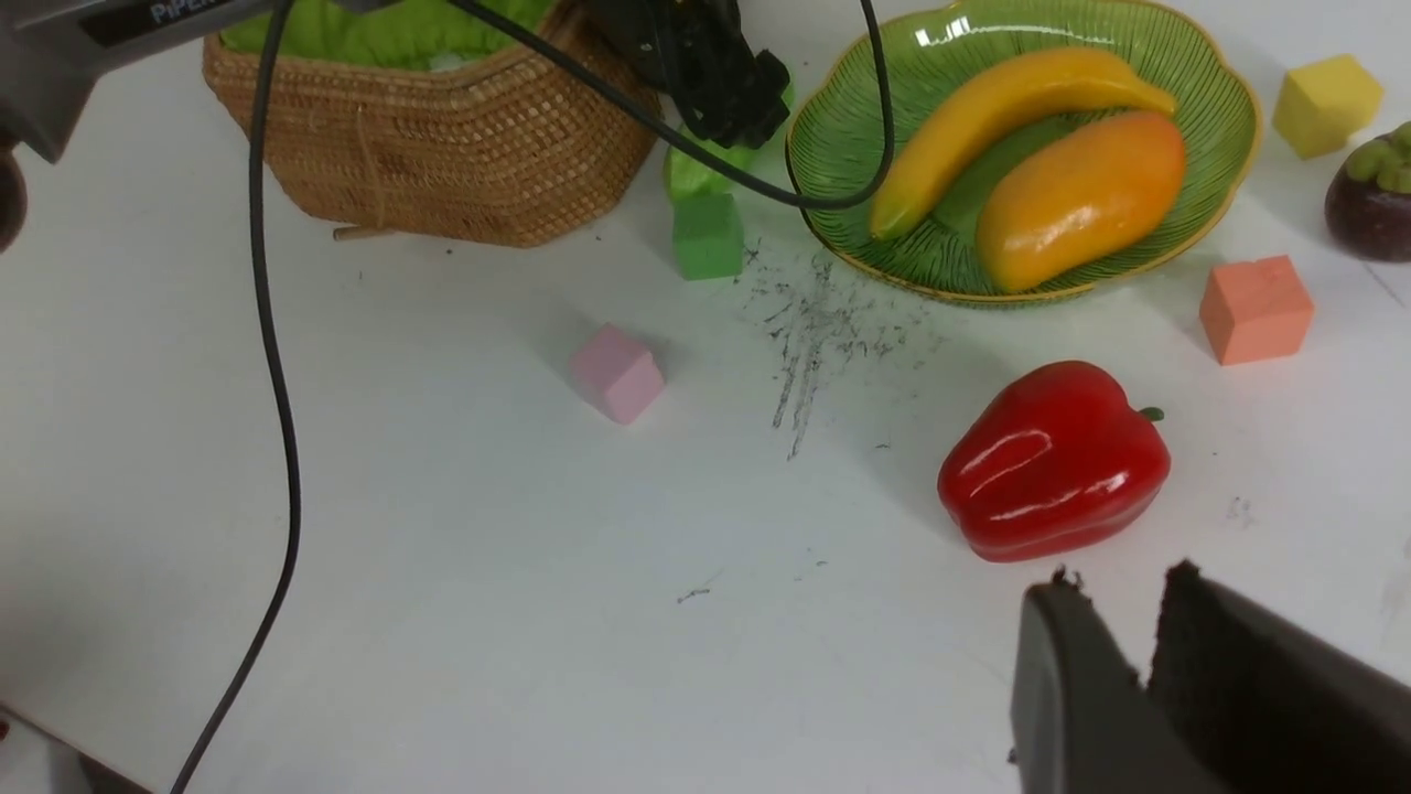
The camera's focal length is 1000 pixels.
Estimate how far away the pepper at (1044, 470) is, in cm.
40.8
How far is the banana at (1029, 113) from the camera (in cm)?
52.8
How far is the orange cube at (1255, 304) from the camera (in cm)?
48.5
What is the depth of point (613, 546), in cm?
51.1
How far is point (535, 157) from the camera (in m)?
0.595
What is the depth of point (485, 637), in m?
0.497
